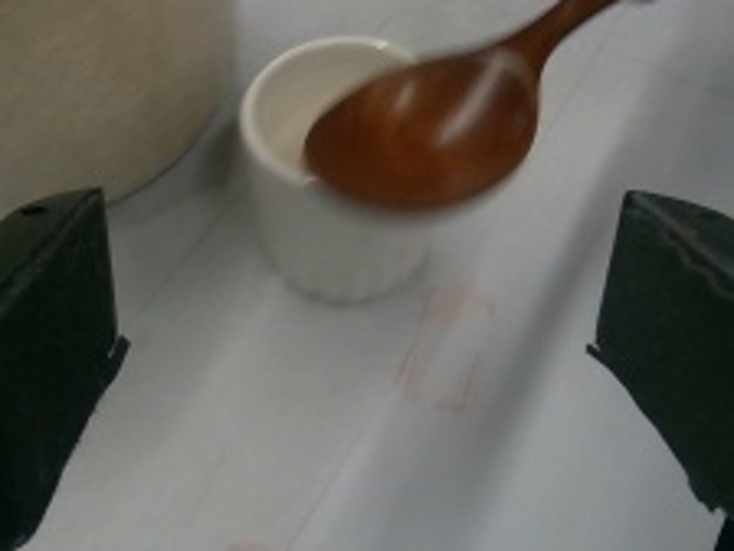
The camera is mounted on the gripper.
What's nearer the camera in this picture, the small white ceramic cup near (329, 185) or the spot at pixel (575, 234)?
the small white ceramic cup near (329, 185)
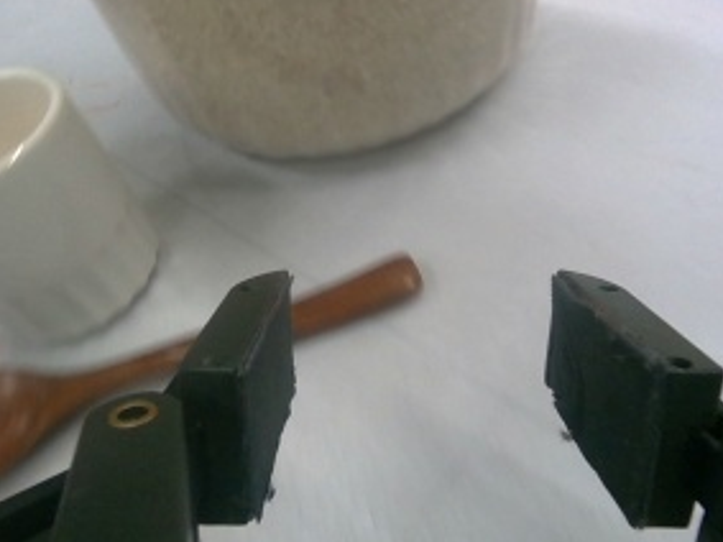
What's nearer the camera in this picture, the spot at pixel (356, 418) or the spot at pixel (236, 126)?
the spot at pixel (356, 418)
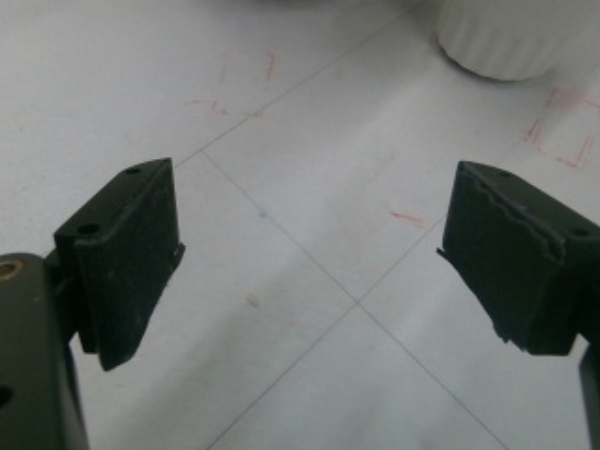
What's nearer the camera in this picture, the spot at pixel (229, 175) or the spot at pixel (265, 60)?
the spot at pixel (229, 175)
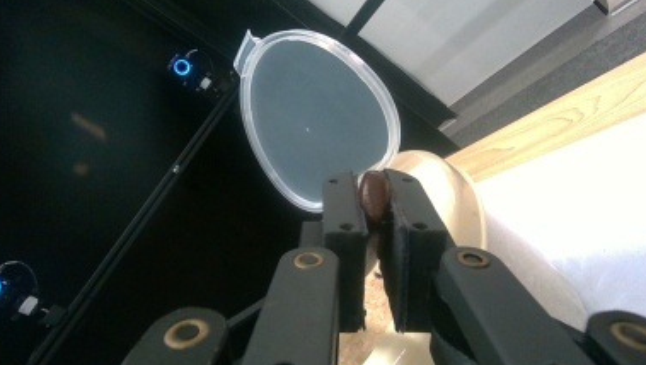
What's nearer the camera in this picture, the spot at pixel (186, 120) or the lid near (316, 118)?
the lid near (316, 118)
